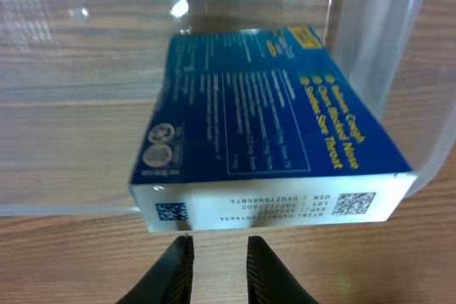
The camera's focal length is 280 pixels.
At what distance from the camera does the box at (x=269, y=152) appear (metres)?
0.085 m
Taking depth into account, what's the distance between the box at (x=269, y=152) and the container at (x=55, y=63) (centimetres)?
15.9 cm
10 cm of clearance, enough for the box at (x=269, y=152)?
Yep
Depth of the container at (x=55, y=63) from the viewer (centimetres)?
17.4 cm
